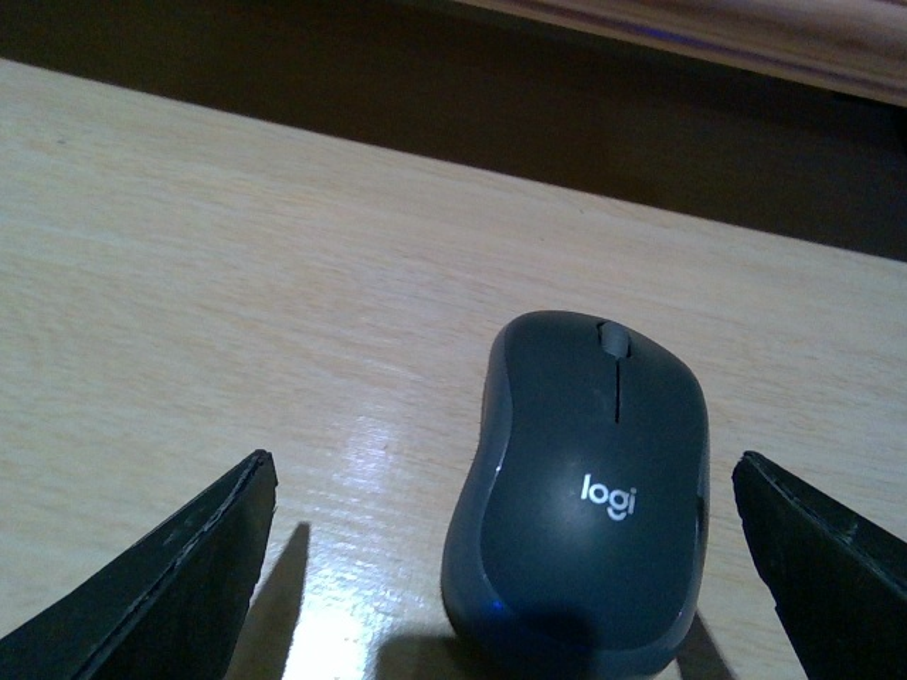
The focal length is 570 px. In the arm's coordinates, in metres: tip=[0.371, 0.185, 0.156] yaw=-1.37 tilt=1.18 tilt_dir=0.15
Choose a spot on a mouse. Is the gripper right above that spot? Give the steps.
Mouse: pixel (583, 497)
Where the gripper would land: (485, 501)
Offset right in the picture ≈ 0.018 m
Offset up in the picture ≈ -0.001 m
Picture right, in the arm's axes = (cos(yaw), sin(yaw)) = (cos(-1.37), sin(-1.37)) = (0.199, -0.980)
Picture up, in the arm's axes = (-sin(yaw), cos(yaw)) = (0.980, 0.199)
Move = offset right × picture right + offset up × picture up = 0.018 × (0.199, -0.980) + (-0.001) × (0.980, 0.199) = (0.003, -0.018) m
Target = tip + move = (0.371, 0.185) + (0.003, -0.018) = (0.374, 0.167) m
Length of the move = √(0.003² + (-0.018)²) = 0.018 m
Lined up (within 0.02 m)? 0.018 < 0.02, so yes
